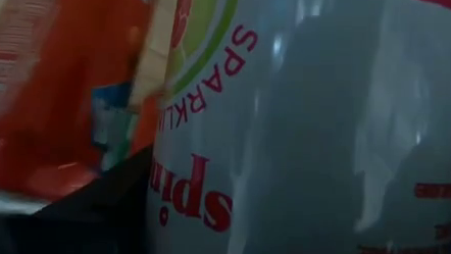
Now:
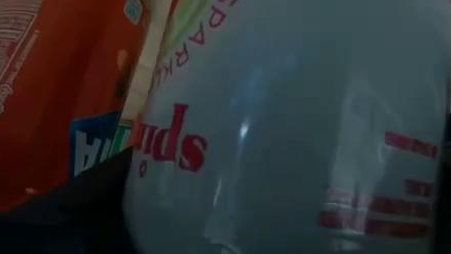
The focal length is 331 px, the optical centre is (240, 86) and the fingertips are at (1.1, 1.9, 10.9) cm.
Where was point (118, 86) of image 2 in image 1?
[130, 59]
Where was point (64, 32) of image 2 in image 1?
[83, 7]
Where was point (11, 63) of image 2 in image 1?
[38, 34]
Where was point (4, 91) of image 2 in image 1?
[32, 59]
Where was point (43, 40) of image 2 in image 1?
[63, 14]
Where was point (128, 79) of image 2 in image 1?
[139, 51]
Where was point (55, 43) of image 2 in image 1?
[75, 17]
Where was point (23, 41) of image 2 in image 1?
[47, 14]
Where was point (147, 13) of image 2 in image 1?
out of view
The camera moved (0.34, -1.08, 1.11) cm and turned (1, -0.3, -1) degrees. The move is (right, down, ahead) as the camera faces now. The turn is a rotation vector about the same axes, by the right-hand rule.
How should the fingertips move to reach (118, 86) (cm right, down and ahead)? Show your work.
Match in image 1: (130, 59)
Lens distortion: small
With the camera's turn undone = (130, 59) rotated by (-1, 0.3, 1) degrees = (133, 63)
Parallax in y = 63 − 86 = -23 px
Pixels from centre = 63 − 86 = -23 px
Depth = (focal length × move down − pixels from centre × move ahead) / parallax = (331 × (-1.08) − (-23) × 1.11) / (-23) = (-357.48 − (-25.53)) / (-23) = -331.95 / (-23) = 14.4 cm
Right of the camera = (x − centre x) × depth / focal length = (118 − 240) × 14.4 / 331 = -5.3 cm
Down from the camera = (y − centre y) × depth / focal length = (86 − 86) × 14.4 / 331 = 0.0 cm
Offset = (right, down, depth) − fingertips = (-5.3, 0.0, 14.4) − (1.1, 1.9, 10.9) = (-6.4, -1.9, 3.5) cm
If I closed now, would that point be between the fingertips? no
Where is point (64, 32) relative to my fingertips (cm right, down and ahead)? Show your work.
Match in image 1: (83, 7)
Lens distortion: small
With the camera's turn undone = (83, 7) rotated by (-1, 0.3, 1) degrees = (87, 11)
Parallax in x = 87 − 64 = 23 px
Pixels from centre = 87 − 240 = -153 px
Depth = (focal length × move right − pixels from centre × move ahead) / parallax = (331 × 0.34 − (-153) × 1.11) / 23 = (112.54 − (-169.83)) / 23 = 282.37 / 23 = 12.3 cm
Right of the camera = (x − centre x) × depth / focal length = (64 − 240) × 12.3 / 331 = -6.5 cm
Down from the camera = (y − centre y) × depth / focal length = (32 − 86) × 12.3 / 331 = -2.0 cm
Offset = (right, down, depth) − fingertips = (-6.5, -2.0, 12.3) − (1.1, 1.9, 10.9) = (-7.6, -3.9, 1.4) cm
If I closed now, would that point be between the fingertips? no
